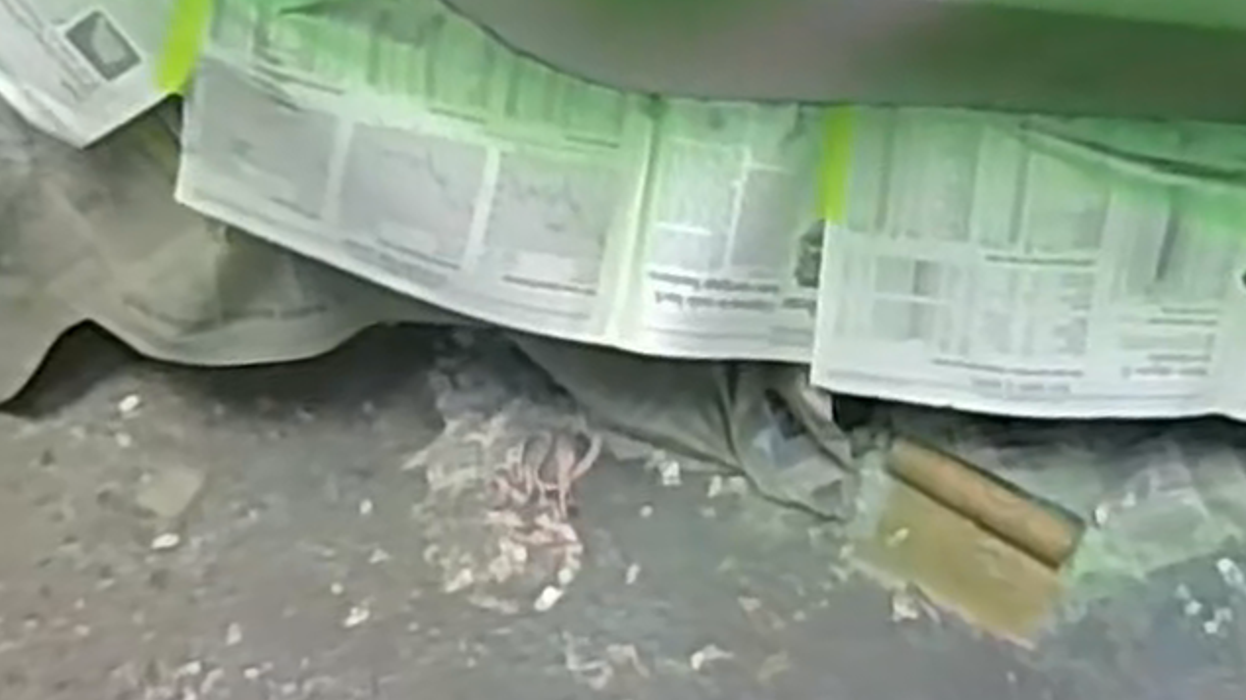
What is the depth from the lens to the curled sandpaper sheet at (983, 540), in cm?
106.0
